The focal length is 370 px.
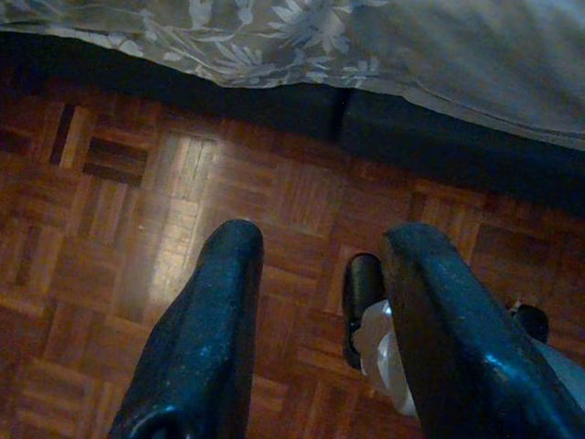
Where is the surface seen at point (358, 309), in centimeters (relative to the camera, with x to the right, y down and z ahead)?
(11.1, 14.8, 60.4)

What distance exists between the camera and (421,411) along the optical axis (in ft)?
0.251

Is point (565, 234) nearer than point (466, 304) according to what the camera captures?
No

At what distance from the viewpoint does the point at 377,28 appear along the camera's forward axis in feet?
1.006

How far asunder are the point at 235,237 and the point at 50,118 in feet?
2.707

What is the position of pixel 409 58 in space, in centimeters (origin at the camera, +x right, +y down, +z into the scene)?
(10.7, -14.5, 32.7)

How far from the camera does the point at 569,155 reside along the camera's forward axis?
0.418m

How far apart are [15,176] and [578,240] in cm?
107.4

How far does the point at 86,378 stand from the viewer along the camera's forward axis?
2.339ft

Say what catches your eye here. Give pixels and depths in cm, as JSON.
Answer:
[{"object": "parquet floor", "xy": [109, 209], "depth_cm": 71.8}]

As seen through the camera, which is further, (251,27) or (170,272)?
(170,272)

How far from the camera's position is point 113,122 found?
0.720 meters

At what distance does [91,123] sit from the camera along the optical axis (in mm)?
725

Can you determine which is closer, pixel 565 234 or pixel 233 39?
pixel 233 39

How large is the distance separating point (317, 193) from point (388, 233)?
22.94 inches

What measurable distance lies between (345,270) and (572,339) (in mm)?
416

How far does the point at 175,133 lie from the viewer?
70.7cm

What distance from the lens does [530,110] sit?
0.340 m
